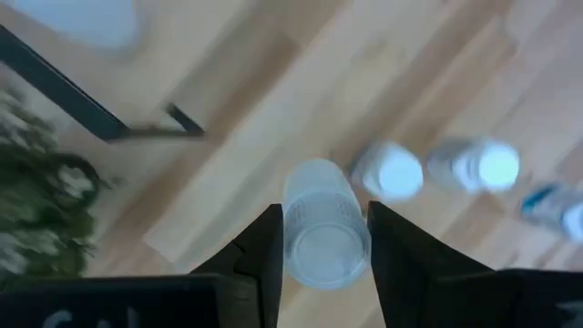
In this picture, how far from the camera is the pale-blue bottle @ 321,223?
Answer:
Roughly 9.4 centimeters
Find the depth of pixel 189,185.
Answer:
Roughly 31.4 centimeters
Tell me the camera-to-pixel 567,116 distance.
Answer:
Roughly 34.5 centimeters
